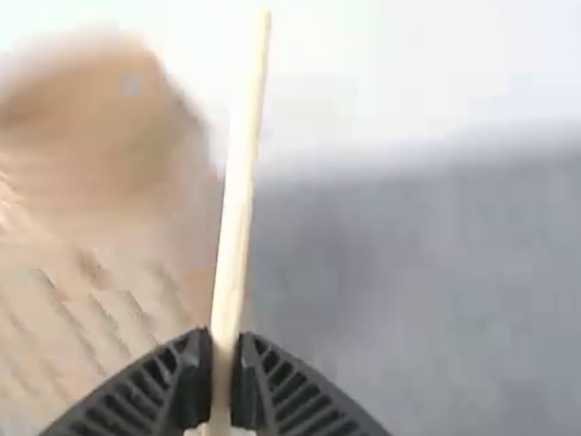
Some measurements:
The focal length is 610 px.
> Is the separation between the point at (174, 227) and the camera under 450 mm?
Yes.
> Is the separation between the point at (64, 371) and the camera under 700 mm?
Yes.
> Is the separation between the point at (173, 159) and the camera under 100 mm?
No.
